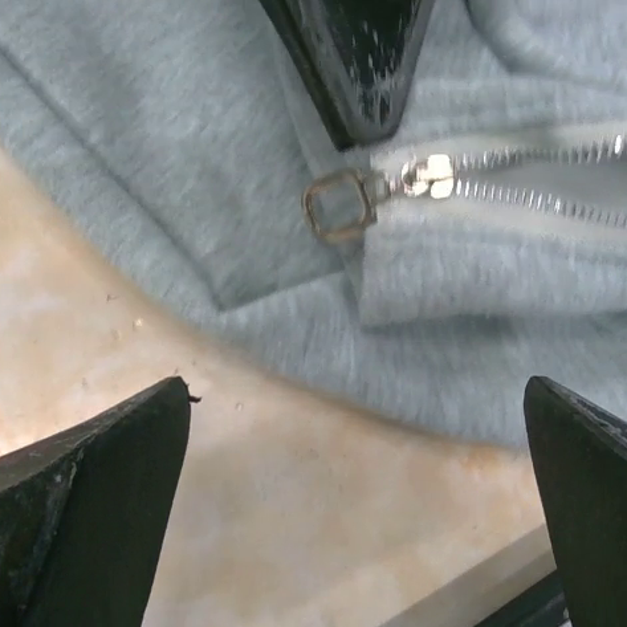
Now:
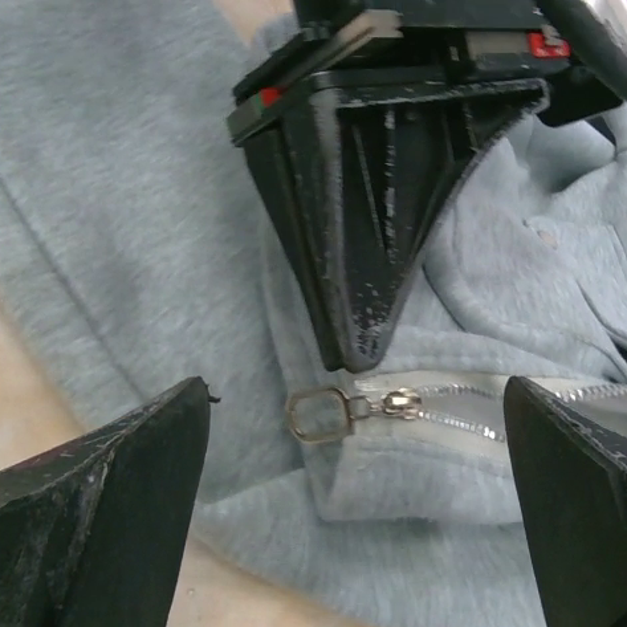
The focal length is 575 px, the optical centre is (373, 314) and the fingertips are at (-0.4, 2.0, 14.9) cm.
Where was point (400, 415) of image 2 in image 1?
[429, 193]
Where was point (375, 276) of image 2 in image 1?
[374, 13]
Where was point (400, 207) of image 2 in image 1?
out of view
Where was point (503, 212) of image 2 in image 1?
out of view
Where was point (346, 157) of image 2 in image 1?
out of view
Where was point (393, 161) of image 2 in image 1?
out of view
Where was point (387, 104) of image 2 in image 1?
out of view
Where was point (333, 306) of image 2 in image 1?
[321, 63]
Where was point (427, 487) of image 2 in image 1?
[475, 275]
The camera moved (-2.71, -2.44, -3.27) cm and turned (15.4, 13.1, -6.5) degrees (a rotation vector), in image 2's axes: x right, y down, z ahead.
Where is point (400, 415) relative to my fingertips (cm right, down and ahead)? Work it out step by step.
Same point in image 1: (429, 193)
Lens distortion: small
With the camera's turn undone = (429, 193) rotated by (-15.4, -13.1, 6.5) degrees = (301, 349)
Parallax in x = 301 - 400 = -99 px
Pixels from centre = 301 - 373 = -72 px
Depth = (focal length × move right - pixels from centre × move ahead) / parallax = (575 × (-2.71) - (-72) × (-3.27)) / (-99) = (-1558.25 - 235.44) / (-99) = -1793.69 / (-99) = 18.1 cm
Right of the camera = (x - centre x) × depth / focal length = (400 - 373) × 18.1 / 575 = 0.8 cm
Down from the camera = (y - centre y) × depth / focal length = (415 - 314) × 18.1 / 575 = 3.2 cm
From the fingertips = (right, down, depth) - fingertips = (0.8, 3.2, 18.1) - (-0.4, 2.0, 14.9) = (1.2, 1.2, 3.2) cm
Is that point where the fingertips would close? no
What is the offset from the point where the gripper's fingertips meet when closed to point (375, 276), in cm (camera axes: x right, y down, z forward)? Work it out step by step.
Same point in image 1: (374, 13)
Lens distortion: small
With the camera's turn undone = (374, 13) rotated by (-15.4, -13.1, 6.5) degrees = (270, 181)
Parallax in x = 270 - 375 = -105 px
Pixels from centre = 270 - 373 = -103 px
Depth = (focal length × move right - pixels from centre × move ahead) / parallax = (575 × (-2.71) - (-103) × (-3.27)) / (-105) = (-1558.25 - 336.81) / (-105) = -1895.06 / (-105) = 18.0 cm
Right of the camera = (x - centre x) × depth / focal length = (375 - 373) × 18.0 / 575 = 0.1 cm
Down from the camera = (y - centre y) × depth / focal length = (276 - 314) × 18.0 / 575 = -1.2 cm
From the fingertips = (right, down, depth) - fingertips = (0.1, -1.2, 18.0) - (-0.4, 2.0, 14.9) = (0.5, -3.2, 3.1) cm
Is that point where the fingertips would close? no
